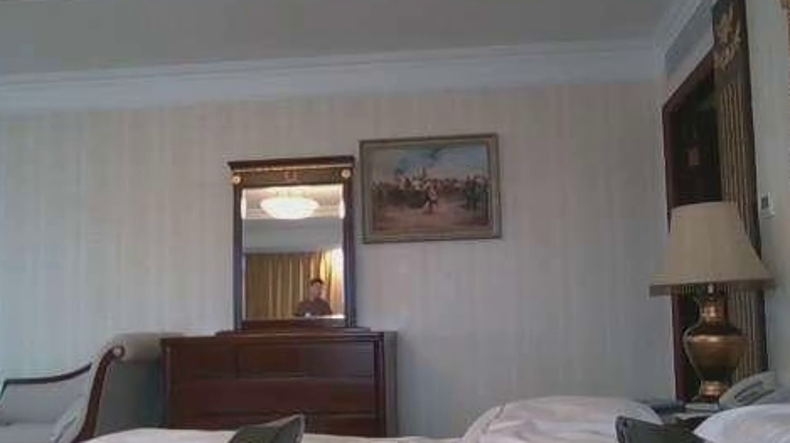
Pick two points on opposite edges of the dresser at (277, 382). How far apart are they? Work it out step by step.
Physical span ≈ 114.3 cm
Edges: (165, 382), (395, 382)
Span in pixels = 395 - 165 = 230 px
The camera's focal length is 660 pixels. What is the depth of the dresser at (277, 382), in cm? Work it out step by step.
Depth = focal length · physical span / span in pixels = 660 · 114.3 / 230 = 328.0 cm
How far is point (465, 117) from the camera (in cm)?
369.2
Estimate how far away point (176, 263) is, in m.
3.762
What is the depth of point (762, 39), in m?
2.330
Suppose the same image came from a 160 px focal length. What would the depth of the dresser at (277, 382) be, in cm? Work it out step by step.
Depth = focal length · physical span / span in pixels = 160 · 114.3 / 230 = 79.5 cm
